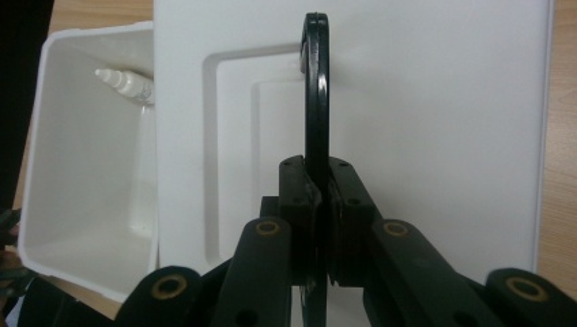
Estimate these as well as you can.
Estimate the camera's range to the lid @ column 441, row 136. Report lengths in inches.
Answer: About 6.1 inches
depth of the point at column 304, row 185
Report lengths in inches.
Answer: About 3.4 inches
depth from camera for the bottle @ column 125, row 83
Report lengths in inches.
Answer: About 13.9 inches
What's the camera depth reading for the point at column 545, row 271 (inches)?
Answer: About 9.8 inches
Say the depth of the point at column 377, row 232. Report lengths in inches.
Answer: About 2.8 inches
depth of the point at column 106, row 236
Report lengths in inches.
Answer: About 14.4 inches
